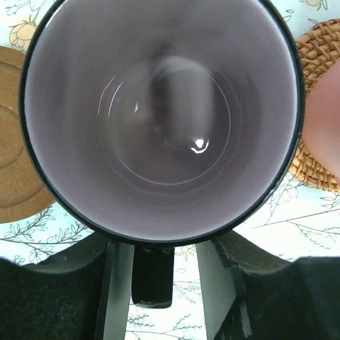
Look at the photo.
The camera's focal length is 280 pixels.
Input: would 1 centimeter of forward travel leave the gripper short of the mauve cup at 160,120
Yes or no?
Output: Yes.
